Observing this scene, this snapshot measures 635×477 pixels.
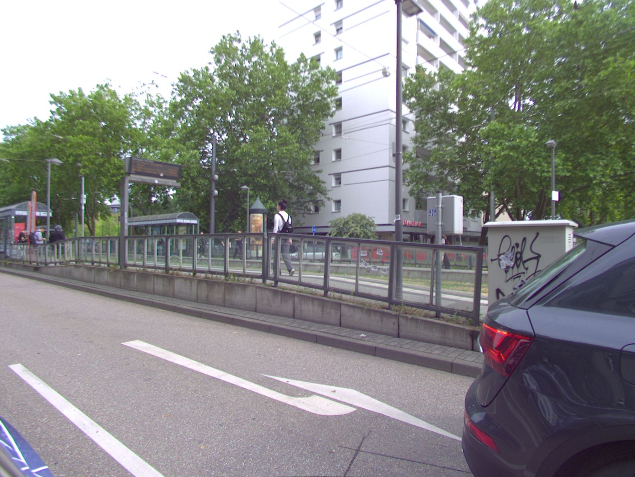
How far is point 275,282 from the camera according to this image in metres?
7.50

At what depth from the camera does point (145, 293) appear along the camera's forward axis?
10.1 meters

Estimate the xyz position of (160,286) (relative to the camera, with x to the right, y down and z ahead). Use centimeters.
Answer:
(-380, 112, 965)

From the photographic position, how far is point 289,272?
8574 millimetres

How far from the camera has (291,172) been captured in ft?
137

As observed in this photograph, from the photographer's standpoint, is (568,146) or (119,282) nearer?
(119,282)

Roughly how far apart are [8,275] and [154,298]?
13403mm

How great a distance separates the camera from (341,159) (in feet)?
141

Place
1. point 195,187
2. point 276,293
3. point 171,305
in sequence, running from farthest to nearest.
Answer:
point 195,187 > point 171,305 > point 276,293

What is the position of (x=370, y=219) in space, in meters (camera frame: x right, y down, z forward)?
(4.59, -1.59, 34.32)

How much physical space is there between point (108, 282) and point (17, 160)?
47.5 metres

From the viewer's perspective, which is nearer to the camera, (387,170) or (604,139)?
(604,139)

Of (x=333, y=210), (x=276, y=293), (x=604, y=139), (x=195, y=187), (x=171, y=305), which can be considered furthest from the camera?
(x=333, y=210)

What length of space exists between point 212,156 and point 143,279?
36827 millimetres

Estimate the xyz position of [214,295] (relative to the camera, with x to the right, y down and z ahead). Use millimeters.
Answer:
(-2105, 1135, 8104)

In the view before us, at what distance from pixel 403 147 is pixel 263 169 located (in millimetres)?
31659

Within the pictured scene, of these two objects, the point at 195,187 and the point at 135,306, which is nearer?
the point at 135,306

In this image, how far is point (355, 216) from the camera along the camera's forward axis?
34.6m

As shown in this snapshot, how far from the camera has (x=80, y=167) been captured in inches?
1655

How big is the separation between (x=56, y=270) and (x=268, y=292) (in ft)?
39.5

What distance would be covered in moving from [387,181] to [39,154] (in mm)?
43041

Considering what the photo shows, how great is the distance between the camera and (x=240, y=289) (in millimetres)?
7528

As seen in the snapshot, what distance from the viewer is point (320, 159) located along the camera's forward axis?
45235 mm
